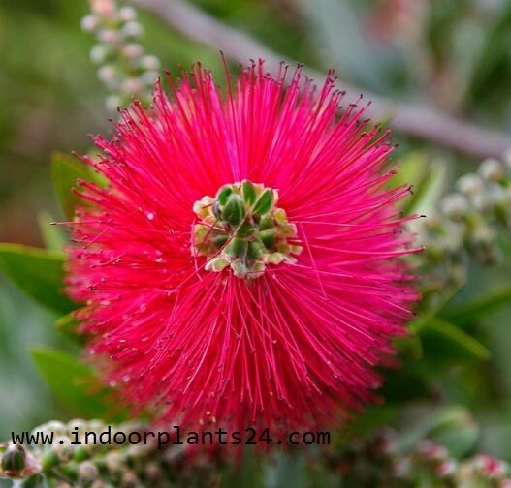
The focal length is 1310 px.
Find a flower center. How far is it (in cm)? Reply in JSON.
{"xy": [243, 230], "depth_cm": 20.3}
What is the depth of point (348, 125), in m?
0.206
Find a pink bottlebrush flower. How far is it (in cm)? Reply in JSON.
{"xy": [242, 253], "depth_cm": 20.4}
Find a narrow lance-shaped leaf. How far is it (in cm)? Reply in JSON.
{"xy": [71, 381], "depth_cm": 24.7}
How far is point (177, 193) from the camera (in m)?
0.209
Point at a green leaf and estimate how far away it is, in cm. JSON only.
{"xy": [443, 431], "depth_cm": 25.6}
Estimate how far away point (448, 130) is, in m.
0.327
